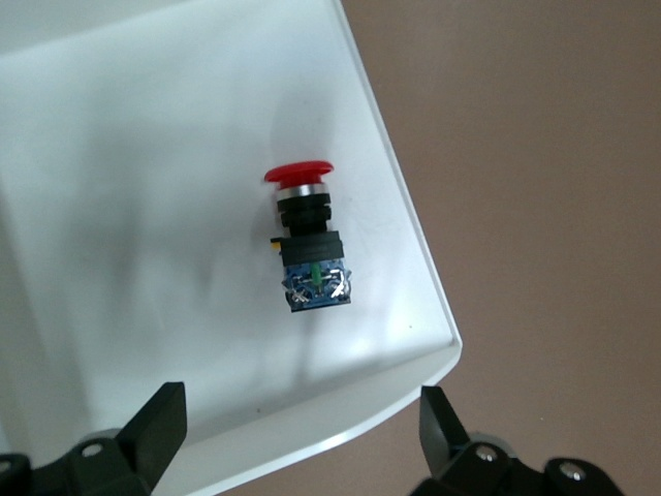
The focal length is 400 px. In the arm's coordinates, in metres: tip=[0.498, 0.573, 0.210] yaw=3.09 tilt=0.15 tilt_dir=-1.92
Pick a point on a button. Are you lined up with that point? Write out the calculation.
Button: pixel (307, 243)
Where the gripper would land: (308, 349)
Gap right in the image ≈ 0.000 m
Gap up in the image ≈ 0.064 m
Image right, in the arm's axes = (cos(yaw), sin(yaw)) = (cos(3.09), sin(3.09)) = (-0.999, 0.052)
Image up, in the arm's axes = (-sin(yaw), cos(yaw)) = (-0.052, -0.999)
Move = gap right × image right + gap up × image up = 0.000 × (-0.999, 0.052) + 0.064 × (-0.052, -0.999) = (-0.003, -0.064) m
New position = tip + move = (0.498, 0.573) + (-0.003, -0.064) = (0.495, 0.509) m
Distance to move = √((-0.003)² + (-0.064)²) = 0.064 m
Lined up (within 0.02 m)? 0.064 ≥ 0.02, so no
